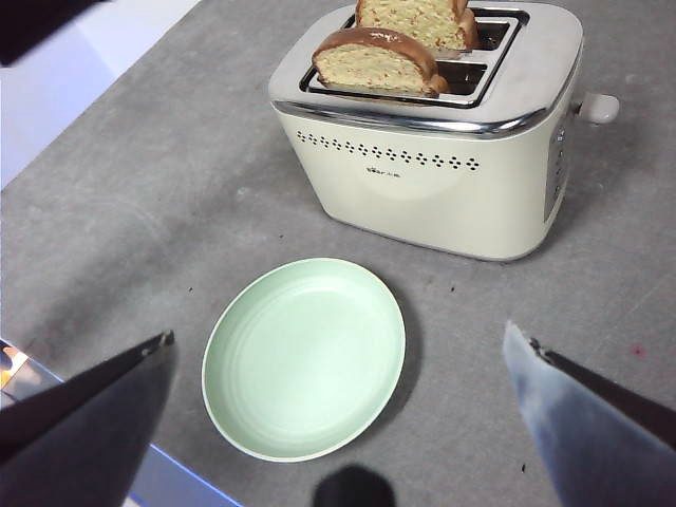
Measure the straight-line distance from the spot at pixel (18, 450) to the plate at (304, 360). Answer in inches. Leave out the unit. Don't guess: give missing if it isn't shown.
15

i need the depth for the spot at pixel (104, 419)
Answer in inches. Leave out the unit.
4

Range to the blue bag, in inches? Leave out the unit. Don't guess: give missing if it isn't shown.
missing

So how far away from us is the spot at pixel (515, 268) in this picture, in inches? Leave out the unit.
18

